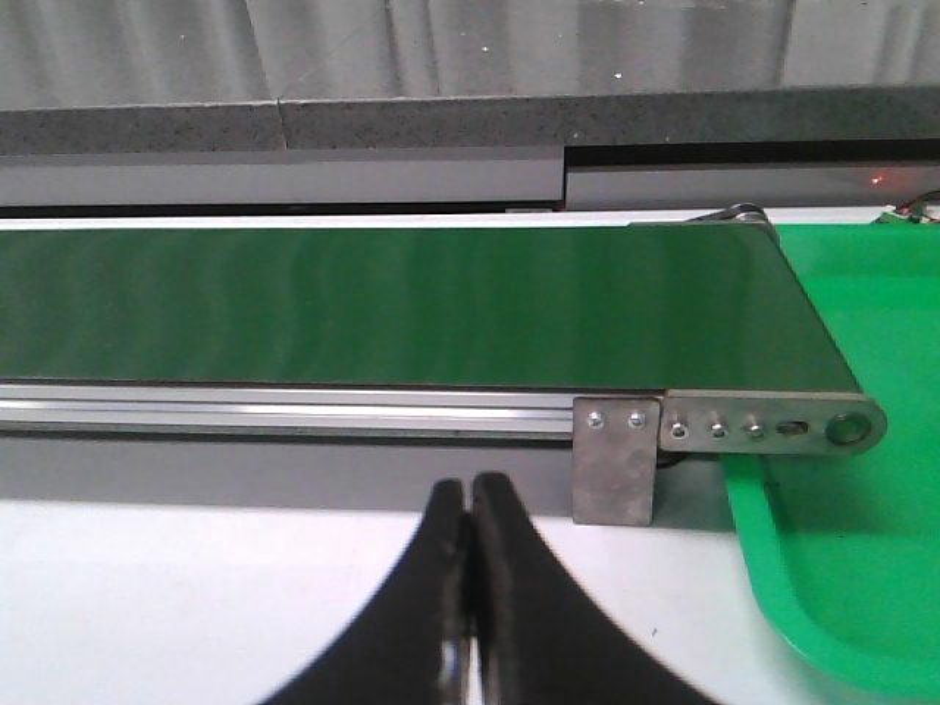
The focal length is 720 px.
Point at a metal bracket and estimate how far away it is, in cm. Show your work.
Location: (614, 434)
Endpoints: (573, 461), (655, 461)
Apparent span = 655 - 573 = 82 px
Actual span ~ 3.3 cm
Distance from the camera = focal length * actual span / apparent span = 720 * 3.3 / 82 = 29.0 cm
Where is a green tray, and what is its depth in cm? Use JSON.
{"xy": [840, 532], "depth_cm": 30.1}
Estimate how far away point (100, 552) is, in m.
0.324
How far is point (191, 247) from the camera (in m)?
0.415
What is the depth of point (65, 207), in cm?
65.0
